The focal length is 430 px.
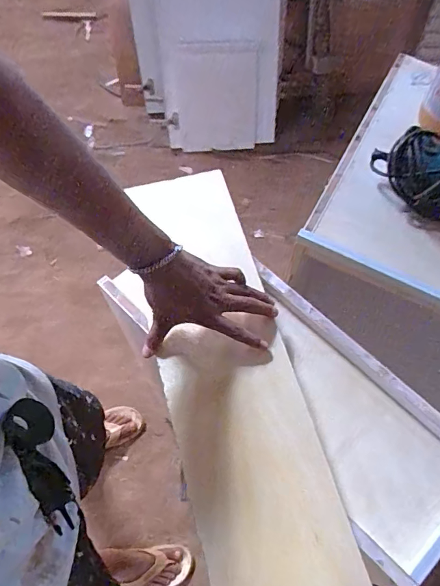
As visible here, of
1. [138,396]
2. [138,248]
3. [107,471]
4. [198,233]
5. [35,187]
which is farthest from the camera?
[138,396]

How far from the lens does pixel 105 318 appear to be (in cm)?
154.7

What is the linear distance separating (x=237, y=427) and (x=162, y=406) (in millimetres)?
909

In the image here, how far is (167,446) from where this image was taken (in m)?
1.33

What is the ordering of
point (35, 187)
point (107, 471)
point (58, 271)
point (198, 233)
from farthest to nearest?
point (58, 271) → point (107, 471) → point (198, 233) → point (35, 187)

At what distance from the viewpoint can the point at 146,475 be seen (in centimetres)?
126.8

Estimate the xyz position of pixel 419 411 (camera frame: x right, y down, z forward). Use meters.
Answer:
(0.266, 0.161, 0.542)

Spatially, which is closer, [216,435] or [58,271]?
[216,435]

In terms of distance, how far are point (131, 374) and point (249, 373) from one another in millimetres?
961

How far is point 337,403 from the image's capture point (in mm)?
567

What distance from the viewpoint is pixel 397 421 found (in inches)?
21.36

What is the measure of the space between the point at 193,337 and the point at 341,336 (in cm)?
21.0

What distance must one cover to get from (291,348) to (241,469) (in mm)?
189

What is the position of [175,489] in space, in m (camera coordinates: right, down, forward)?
(-0.139, 0.617, 1.254)

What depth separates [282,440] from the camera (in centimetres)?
50.2

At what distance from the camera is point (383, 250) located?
2.467 ft

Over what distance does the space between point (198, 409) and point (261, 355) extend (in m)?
0.11

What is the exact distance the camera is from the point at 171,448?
4.340ft

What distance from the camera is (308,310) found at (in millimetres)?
616

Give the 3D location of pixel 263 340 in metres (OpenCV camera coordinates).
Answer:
(0.057, 0.066, 0.551)

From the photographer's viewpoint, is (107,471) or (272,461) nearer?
(272,461)

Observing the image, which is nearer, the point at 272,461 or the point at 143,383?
the point at 272,461

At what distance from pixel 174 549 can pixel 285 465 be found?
0.86m
